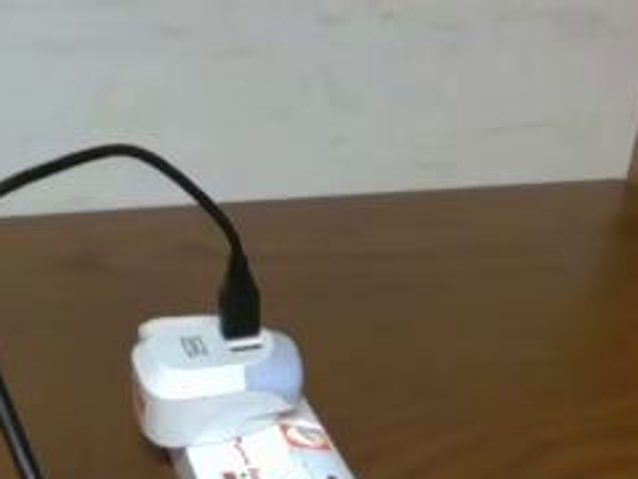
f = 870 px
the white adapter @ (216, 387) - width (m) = 0.069
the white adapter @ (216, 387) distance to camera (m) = 0.349
